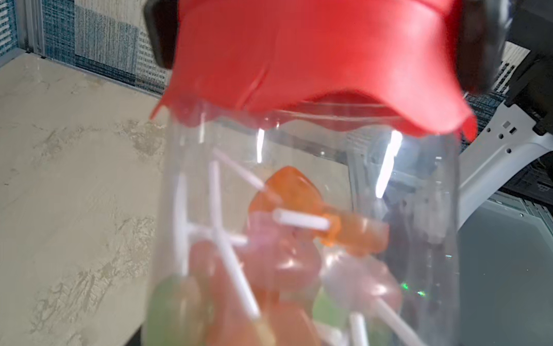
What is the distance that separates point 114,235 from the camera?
50.9 cm

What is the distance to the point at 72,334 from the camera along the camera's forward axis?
1.394 feet

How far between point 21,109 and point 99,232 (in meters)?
0.265

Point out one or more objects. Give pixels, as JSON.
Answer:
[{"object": "jar", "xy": [300, 269]}]

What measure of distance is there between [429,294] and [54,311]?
18.64 inches

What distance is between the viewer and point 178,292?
0.067m

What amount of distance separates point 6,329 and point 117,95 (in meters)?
0.399

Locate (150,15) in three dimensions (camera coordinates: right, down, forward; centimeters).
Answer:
(-3.1, -3.7, 8.4)

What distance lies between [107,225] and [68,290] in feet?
0.294

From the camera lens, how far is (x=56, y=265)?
1.520 feet

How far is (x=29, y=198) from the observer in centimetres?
50.5

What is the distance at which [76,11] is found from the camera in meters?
0.679

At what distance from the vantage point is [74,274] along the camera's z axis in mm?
462

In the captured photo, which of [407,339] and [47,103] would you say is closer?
[407,339]

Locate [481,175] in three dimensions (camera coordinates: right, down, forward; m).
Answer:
(0.255, 0.002, 0.419)

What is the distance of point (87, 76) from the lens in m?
0.686

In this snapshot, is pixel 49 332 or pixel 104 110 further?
pixel 104 110
